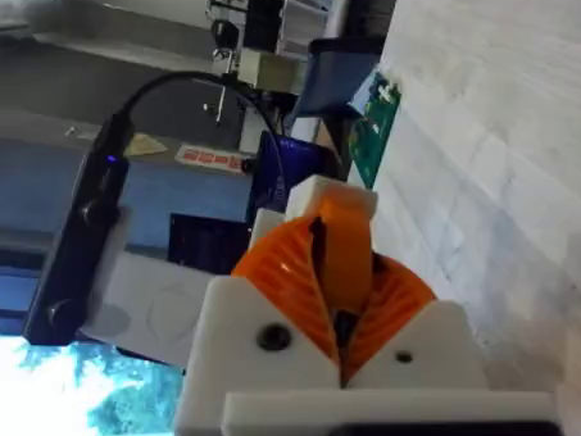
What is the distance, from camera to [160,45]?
23.963 feet

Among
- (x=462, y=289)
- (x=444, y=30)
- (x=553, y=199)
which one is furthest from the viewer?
(x=444, y=30)

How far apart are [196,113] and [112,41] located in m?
2.282

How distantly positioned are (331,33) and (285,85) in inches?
17.45

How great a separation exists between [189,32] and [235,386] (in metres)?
7.941

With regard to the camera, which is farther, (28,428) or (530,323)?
(28,428)

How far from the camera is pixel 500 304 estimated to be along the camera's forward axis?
336 mm

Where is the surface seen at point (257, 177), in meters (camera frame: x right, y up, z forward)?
(-0.118, 0.147, 1.721)

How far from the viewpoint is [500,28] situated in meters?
0.399

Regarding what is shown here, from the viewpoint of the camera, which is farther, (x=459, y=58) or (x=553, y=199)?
(x=459, y=58)

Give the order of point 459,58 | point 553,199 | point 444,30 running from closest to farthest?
point 553,199 → point 459,58 → point 444,30

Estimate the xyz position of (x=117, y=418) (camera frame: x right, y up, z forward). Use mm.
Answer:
(-1394, -1632, 3964)

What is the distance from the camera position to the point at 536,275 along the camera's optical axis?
0.300m

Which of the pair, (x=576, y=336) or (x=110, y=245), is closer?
(x=576, y=336)

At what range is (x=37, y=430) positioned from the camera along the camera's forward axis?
381.4 cm

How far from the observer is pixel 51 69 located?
6430 millimetres

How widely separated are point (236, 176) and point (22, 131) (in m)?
1.402

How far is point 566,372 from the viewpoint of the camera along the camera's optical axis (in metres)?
0.260

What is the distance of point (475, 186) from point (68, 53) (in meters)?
7.792

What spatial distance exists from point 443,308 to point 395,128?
0.525m

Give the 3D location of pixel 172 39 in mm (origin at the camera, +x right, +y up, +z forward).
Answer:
(-1781, 2731, 7324)

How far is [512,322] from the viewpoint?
0.318 metres

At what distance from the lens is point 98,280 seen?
0.312m
